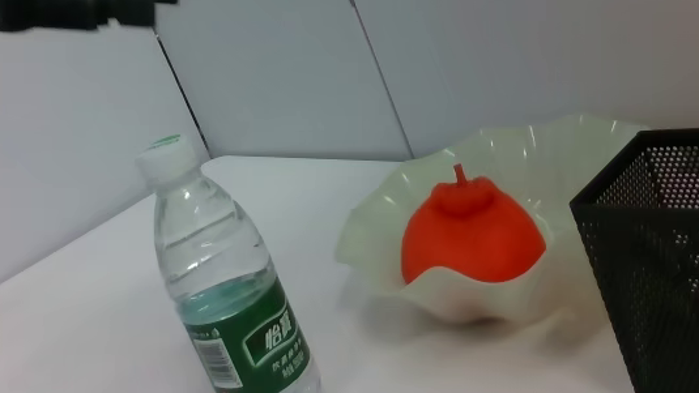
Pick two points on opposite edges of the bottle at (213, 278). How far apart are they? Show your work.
Actual span ≈ 5.9 cm
Endpoints: (170, 297), (269, 255)
Span in pixels = √((269 - 170)² + (297 - 255)²) = 108 px
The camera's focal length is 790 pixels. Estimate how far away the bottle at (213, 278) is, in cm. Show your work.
Distance from the camera = focal length · actual span / span in pixels = 790 · 5.9 / 108 = 43.2 cm
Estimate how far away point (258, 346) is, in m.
0.44
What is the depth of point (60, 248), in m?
0.98
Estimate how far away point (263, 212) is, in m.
0.81
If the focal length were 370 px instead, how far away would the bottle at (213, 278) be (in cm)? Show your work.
Distance from the camera = focal length · actual span / span in pixels = 370 · 5.9 / 108 = 20.2 cm
